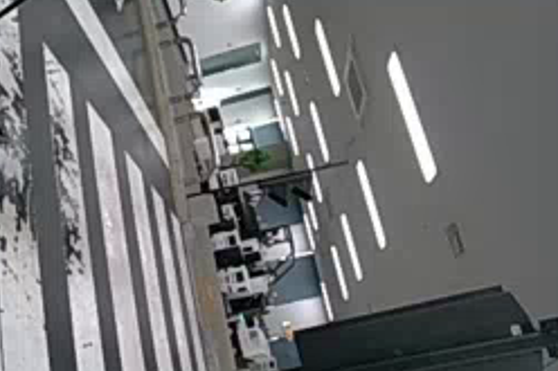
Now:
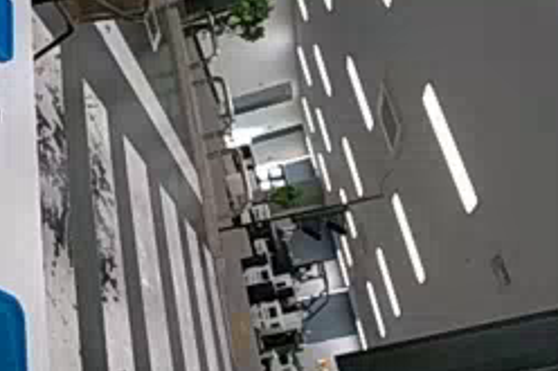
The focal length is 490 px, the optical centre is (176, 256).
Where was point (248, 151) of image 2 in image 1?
[216, 114]
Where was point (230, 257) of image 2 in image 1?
[197, 223]
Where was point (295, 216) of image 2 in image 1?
[262, 183]
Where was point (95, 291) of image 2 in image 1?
[59, 264]
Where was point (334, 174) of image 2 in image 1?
[301, 138]
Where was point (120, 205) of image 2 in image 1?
[84, 175]
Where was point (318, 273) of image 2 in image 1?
[284, 237]
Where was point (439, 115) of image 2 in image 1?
[403, 83]
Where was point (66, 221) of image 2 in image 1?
[28, 194]
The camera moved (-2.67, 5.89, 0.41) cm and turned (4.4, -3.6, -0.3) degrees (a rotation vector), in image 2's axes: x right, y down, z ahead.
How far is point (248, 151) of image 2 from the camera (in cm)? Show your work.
Match in image 1: (216, 114)
Lens distortion: small
With the camera's turn undone = (216, 114) rotated by (-4.4, 3.6, 0.3) degrees = (247, 153)
Parallax in y = 153 - 151 = 2 px, too small to triangulate
Estimated depth: about 766.9 cm
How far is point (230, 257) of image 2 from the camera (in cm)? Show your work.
Match in image 1: (197, 223)
Lens distortion: small
With the camera's turn undone = (197, 223) rotated by (-4.4, 3.6, 0.3) degrees = (228, 261)
Parallax in y = 261 - 257 = 4 px, too small to triangulate
Estimated depth: about 785.1 cm
